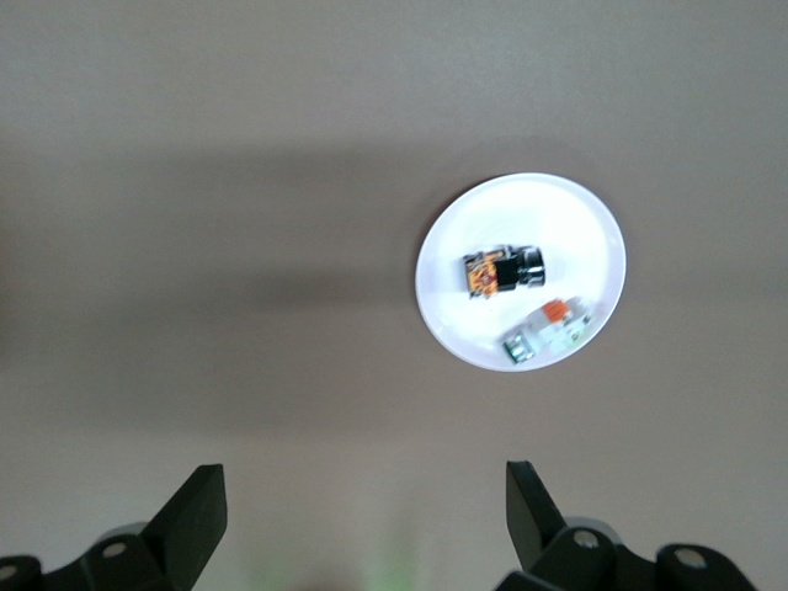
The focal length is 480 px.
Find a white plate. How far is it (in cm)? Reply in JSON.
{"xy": [548, 212], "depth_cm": 41.5}
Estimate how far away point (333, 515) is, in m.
0.552
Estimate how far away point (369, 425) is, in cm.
50.4
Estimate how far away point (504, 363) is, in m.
0.455
